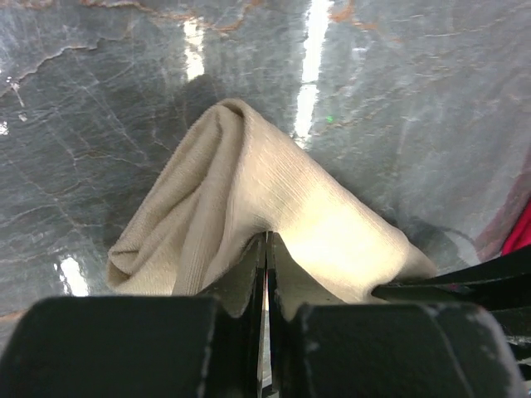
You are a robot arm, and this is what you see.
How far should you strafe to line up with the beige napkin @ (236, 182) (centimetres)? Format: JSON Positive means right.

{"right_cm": -1.0}

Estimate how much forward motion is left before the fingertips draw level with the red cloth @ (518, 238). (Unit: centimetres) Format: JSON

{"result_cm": 12.3}

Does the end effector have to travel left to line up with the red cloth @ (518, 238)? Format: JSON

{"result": false}

